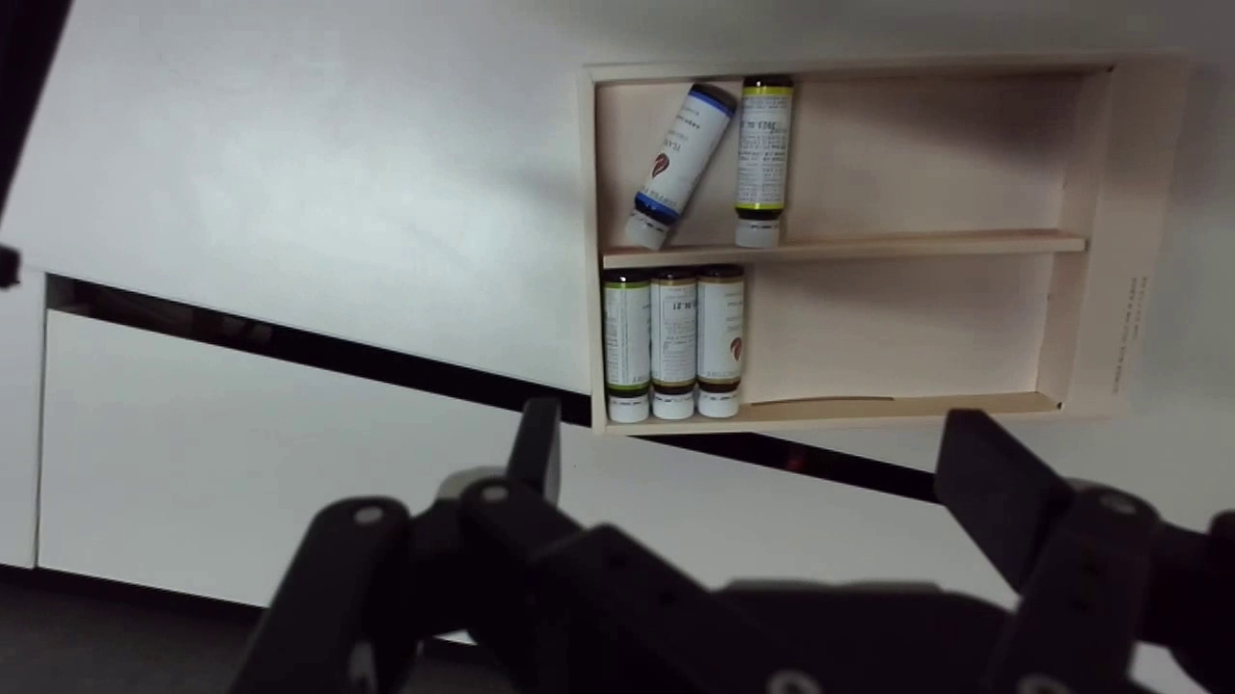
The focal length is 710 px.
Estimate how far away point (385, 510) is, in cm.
10.9
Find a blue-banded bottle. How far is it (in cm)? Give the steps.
Pixel: (683, 159)
Edge pixels: (656, 157), (700, 180)
Apparent span = sqrt((700 - 656)**2 + (180 - 157)**2) = 50 px
Actual span ~ 2.4 cm
Distance = focal length * actual span / apparent span = 710 * 2.4 / 50 = 34.1 cm
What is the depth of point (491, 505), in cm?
11.2
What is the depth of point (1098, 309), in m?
0.363
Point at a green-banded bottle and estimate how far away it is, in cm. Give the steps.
Pixel: (628, 336)
Edge pixels: (626, 274), (626, 422)
Apparent span = 422 - 274 = 148 px
Actual span ~ 7.8 cm
Distance = focal length * actual span / apparent span = 710 * 7.8 / 148 = 37.4 cm
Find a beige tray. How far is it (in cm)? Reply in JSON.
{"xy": [1138, 242], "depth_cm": 35.4}
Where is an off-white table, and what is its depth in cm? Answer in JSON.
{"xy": [289, 193], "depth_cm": 35.0}
